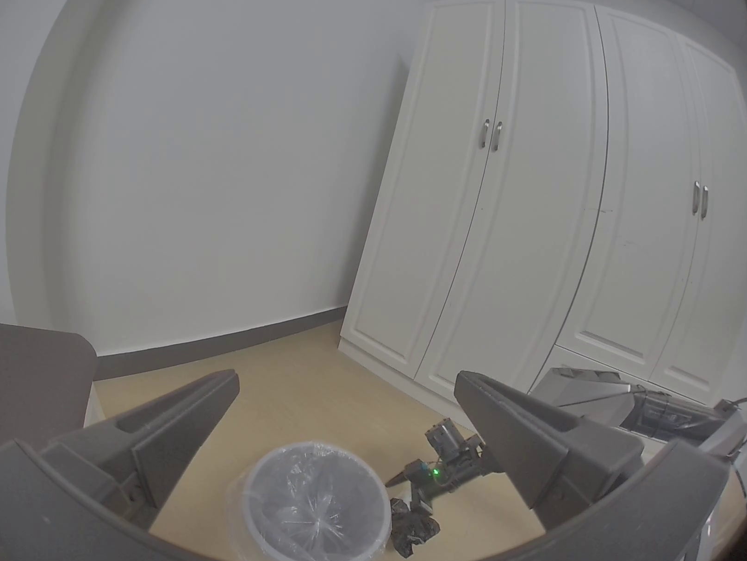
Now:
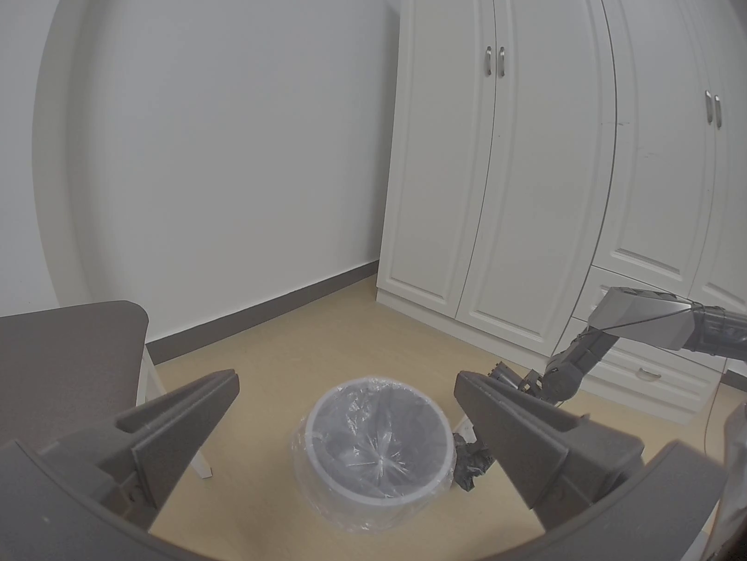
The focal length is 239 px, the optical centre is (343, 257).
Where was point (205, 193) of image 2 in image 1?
[181, 217]
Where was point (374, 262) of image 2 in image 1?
[341, 308]
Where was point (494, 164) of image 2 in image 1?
[472, 235]
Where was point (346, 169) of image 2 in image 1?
[328, 214]
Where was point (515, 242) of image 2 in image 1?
[482, 313]
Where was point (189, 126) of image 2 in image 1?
[177, 146]
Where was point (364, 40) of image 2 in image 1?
[369, 90]
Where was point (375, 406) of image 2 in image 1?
[318, 471]
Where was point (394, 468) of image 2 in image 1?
[330, 531]
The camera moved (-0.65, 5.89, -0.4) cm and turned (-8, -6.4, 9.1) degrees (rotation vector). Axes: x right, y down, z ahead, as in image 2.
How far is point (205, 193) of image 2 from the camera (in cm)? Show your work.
Same point in image 1: (181, 217)
Lens distortion: too large to triangulate
Depth: about 64.2 cm
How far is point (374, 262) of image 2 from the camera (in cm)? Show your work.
Same point in image 1: (341, 308)
Lens distortion: small
Without the rotation = (341, 308) rotated by (8, 6.4, -9.1) degrees = (373, 272)
Shift in y = 272 - 262 = 10 px
Pixels from centre = 272 - 257 = 15 px
Depth = (focal length * move down - pixels from centre * move ahead) / shift = (239 * 5.89 - 15 * (-0.4)) / 10 = (1407.71 - (-6)) / 10 = 1413.71 / 10 = 141.4 cm
